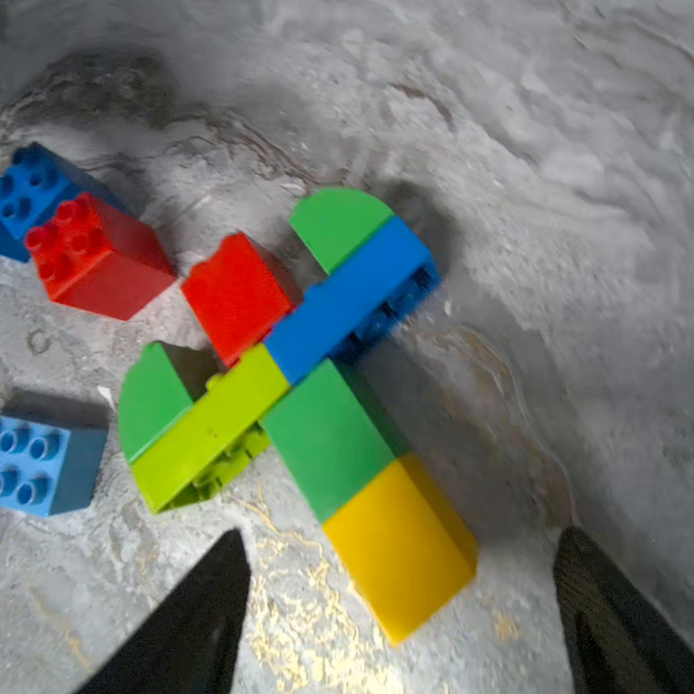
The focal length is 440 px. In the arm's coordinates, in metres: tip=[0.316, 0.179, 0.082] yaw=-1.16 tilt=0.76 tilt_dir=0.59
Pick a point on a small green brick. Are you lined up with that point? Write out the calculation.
Small green brick: pixel (329, 428)
Where the gripper would land if lowered vertically: (431, 526)
Offset right in the image ≈ -0.034 m
Offset up in the image ≈ 0.027 m
Image right, in the arm's axes = (cos(yaw), sin(yaw)) = (cos(-1.16), sin(-1.16)) = (0.399, -0.917)
Image up, in the arm's axes = (-sin(yaw), cos(yaw)) = (0.917, 0.399)
Move = offset right × image right + offset up × image up = -0.034 × (0.399, -0.917) + 0.027 × (0.917, 0.399) = (0.011, 0.042) m
Goal = tip + move = (0.316, 0.179) + (0.011, 0.042) = (0.327, 0.221) m
Length of the move = √(0.011² + 0.042²) = 0.043 m
Lined up (within 0.02 m)? 0.043 ≥ 0.02, so no
